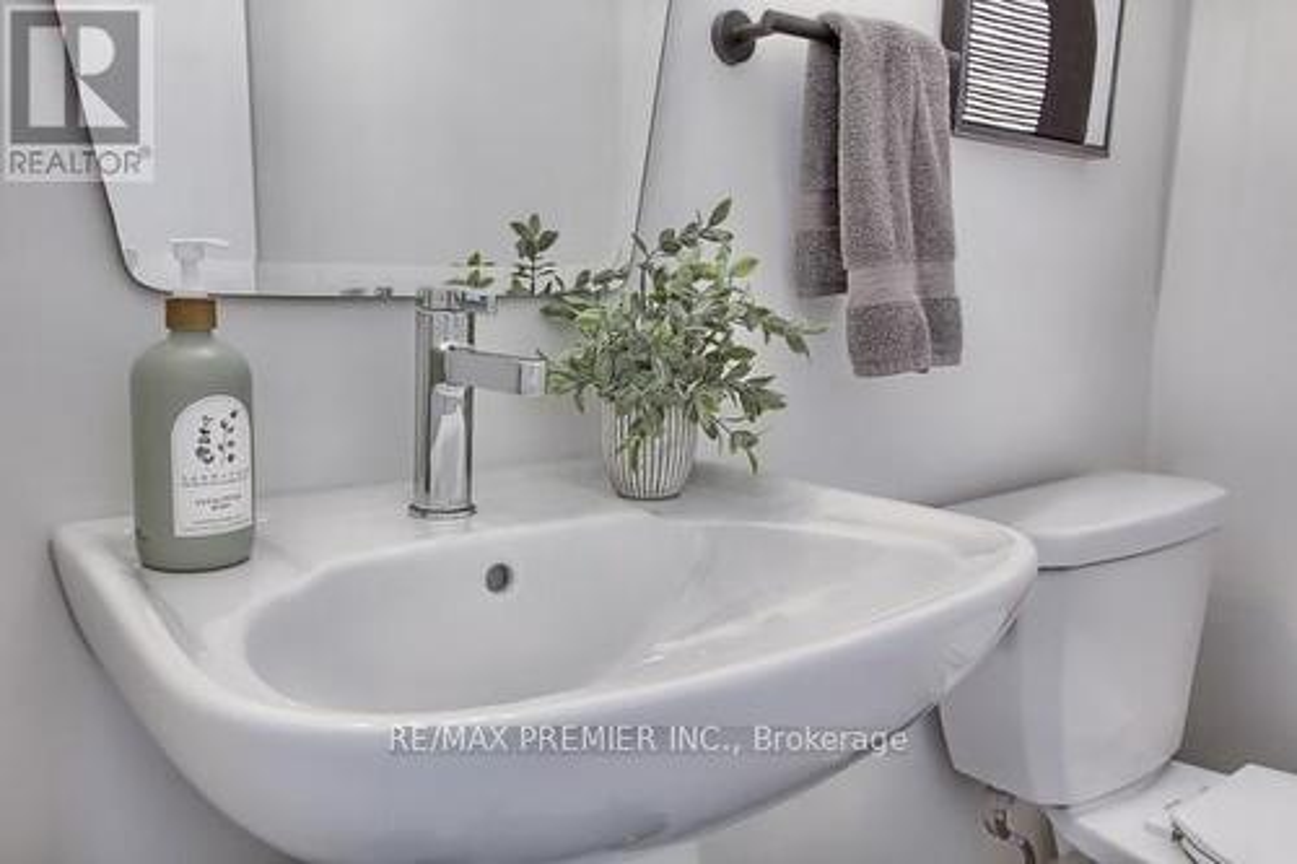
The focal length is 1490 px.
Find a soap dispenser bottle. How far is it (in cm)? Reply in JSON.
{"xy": [193, 437], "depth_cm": 100.9}
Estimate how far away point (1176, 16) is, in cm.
193.9
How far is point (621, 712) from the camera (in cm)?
84.2
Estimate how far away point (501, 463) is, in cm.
129.6
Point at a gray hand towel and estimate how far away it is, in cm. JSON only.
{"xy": [880, 195], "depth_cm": 139.0}
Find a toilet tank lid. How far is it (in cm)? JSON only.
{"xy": [1106, 515], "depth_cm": 159.6}
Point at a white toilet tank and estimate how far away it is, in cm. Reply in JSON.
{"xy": [1090, 639], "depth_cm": 156.5}
